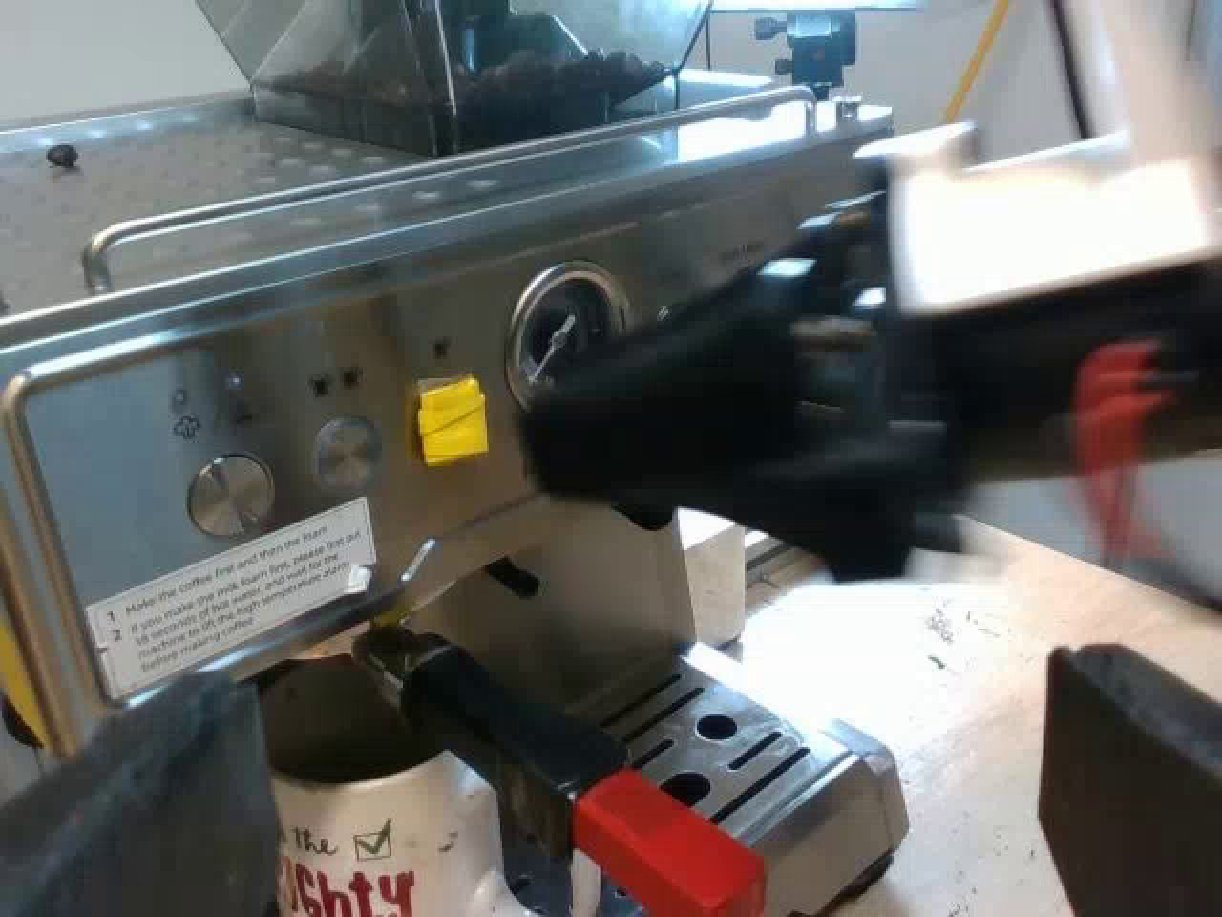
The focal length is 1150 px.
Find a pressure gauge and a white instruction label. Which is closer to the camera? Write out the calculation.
Pressure gauge: at (562, 325), depth ≈ 32.4 cm
White instruction label: at (230, 597), depth ≈ 27.2 cm
Depths: 27.2 < 32.4
Answer: white instruction label
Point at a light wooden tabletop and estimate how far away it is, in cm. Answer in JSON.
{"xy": [972, 650], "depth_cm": 66.7}
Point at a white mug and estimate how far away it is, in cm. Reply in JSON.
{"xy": [361, 851], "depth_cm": 37.0}
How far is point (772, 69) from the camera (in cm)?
115.1
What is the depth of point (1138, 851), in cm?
9.9
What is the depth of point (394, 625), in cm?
34.6
